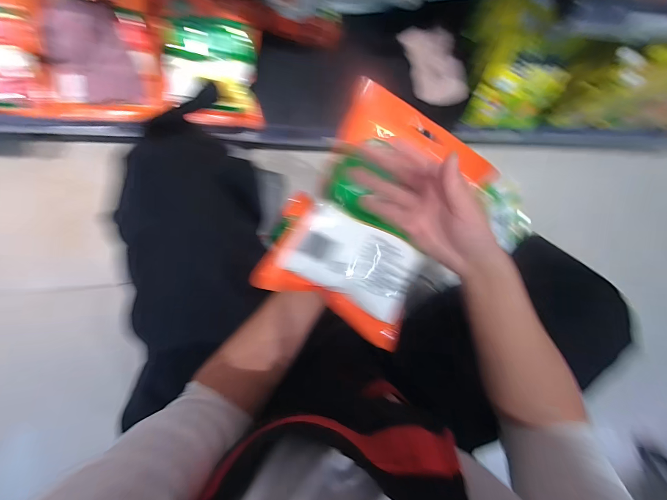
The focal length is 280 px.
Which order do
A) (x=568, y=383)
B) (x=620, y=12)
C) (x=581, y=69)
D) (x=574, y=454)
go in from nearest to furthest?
(x=574, y=454)
(x=568, y=383)
(x=620, y=12)
(x=581, y=69)

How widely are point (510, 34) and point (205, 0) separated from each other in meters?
0.519

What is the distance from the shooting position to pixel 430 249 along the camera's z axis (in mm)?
292

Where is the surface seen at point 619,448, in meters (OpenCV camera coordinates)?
(0.918, 0.636, 0.912)

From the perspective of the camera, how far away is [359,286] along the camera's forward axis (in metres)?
0.292

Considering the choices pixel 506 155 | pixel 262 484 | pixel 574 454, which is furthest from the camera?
pixel 506 155

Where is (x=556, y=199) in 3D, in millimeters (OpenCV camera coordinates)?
(579, -131, 739)

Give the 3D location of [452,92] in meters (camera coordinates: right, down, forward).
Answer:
(0.246, -0.326, 0.590)

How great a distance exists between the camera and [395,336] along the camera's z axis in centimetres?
30.8

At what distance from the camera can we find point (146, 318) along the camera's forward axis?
1.014 ft

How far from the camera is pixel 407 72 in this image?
1.979 feet

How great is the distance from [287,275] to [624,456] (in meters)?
1.336

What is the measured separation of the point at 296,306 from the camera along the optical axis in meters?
0.332

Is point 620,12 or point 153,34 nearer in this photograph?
point 620,12

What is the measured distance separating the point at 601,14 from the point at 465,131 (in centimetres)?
26.7

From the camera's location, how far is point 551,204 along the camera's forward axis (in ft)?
2.484

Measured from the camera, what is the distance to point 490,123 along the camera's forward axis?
2.010 feet

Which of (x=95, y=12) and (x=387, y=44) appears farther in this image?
(x=387, y=44)

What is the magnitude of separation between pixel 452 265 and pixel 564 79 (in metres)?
0.537

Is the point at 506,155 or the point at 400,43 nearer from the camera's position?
the point at 400,43

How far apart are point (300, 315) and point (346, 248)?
103mm

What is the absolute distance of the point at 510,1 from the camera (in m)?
0.484

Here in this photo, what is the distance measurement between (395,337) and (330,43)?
0.572 metres
